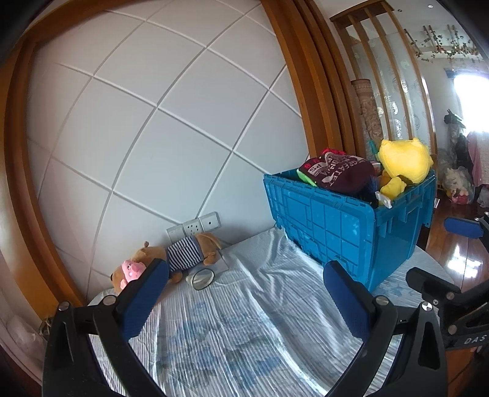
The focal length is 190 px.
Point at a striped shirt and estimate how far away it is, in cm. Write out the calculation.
Location: (184, 254)
Edge pixels: (178, 241), (188, 269)
Size in the image = √((188 - 178)² + (269 - 241)²) = 30 px
Real size ≈ 12.2 cm
Depth = focal length × real size / size in the image = 190 × 12.2 / 30 = 77.3 cm
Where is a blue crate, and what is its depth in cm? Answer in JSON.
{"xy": [332, 226], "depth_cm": 39.7}
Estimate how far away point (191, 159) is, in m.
0.80
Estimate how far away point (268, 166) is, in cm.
95.7
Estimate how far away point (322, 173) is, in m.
0.44
